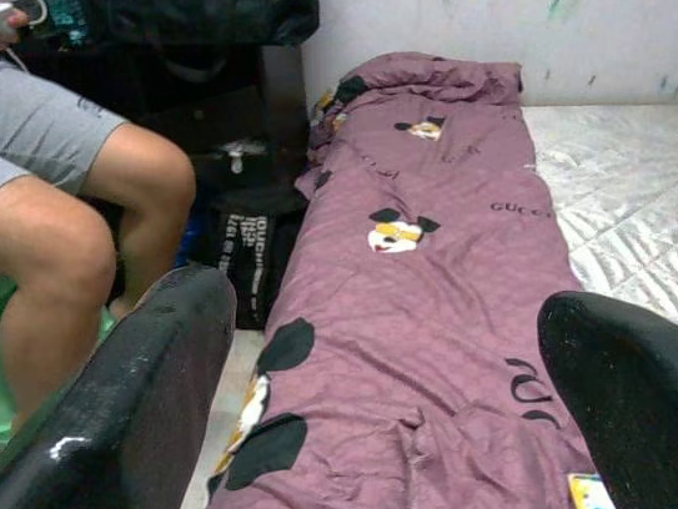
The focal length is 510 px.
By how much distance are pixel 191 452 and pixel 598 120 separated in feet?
4.673

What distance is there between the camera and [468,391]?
53.9 cm

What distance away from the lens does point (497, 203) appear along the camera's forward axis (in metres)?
0.879

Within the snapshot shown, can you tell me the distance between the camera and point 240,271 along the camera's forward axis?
1.221 meters

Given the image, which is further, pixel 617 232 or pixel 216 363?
pixel 617 232

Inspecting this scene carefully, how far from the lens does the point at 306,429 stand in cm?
51.3

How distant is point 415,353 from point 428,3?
105.6 cm

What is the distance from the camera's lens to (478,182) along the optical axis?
3.104 feet

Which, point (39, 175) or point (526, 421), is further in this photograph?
point (39, 175)

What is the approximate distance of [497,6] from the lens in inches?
50.95

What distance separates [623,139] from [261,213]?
85.9cm

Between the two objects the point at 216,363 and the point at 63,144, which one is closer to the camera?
the point at 216,363

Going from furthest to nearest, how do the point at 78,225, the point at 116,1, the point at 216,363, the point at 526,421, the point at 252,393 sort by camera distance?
1. the point at 116,1
2. the point at 78,225
3. the point at 252,393
4. the point at 526,421
5. the point at 216,363

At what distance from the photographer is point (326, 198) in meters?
0.958

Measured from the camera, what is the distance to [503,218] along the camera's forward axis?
834mm

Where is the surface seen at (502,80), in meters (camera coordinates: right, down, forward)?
(0.413, -0.439, 1.273)

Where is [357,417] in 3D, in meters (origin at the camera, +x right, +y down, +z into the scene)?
(0.019, 0.168, 0.515)

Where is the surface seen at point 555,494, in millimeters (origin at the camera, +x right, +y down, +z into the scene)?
(186, 207, 421)

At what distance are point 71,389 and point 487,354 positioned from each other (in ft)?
1.843

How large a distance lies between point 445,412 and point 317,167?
3.038 ft

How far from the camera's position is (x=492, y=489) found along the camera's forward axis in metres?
0.404

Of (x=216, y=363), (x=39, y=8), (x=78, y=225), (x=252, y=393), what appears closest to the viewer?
(x=216, y=363)

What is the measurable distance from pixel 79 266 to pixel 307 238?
0.342 metres
